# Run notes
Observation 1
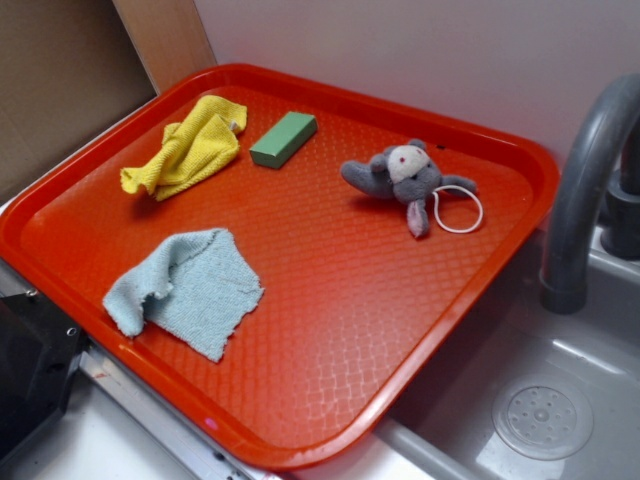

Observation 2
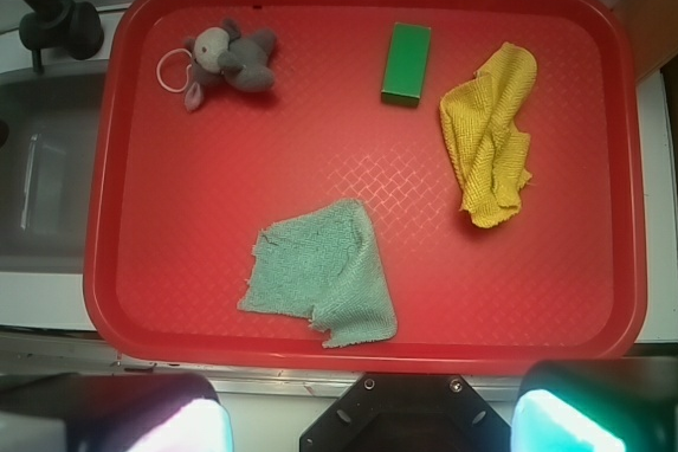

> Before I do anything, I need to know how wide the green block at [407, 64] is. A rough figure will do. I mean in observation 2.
3 cm
